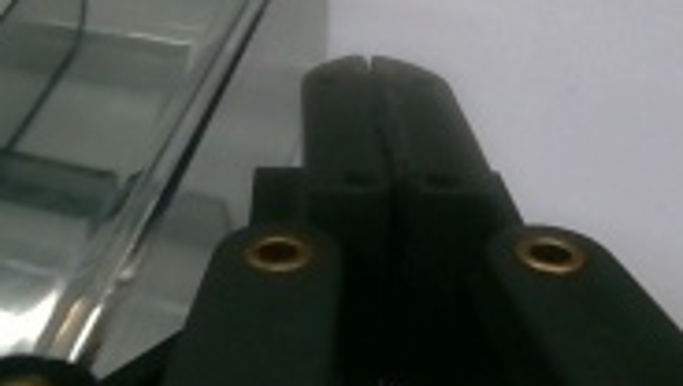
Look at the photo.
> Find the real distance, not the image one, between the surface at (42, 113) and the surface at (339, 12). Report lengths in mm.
75
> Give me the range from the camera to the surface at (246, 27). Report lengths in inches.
4.9
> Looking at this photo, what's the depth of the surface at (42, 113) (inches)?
7.2
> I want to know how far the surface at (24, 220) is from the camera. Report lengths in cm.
16.5
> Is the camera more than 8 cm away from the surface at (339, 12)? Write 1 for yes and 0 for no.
1
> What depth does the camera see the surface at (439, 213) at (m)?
0.075
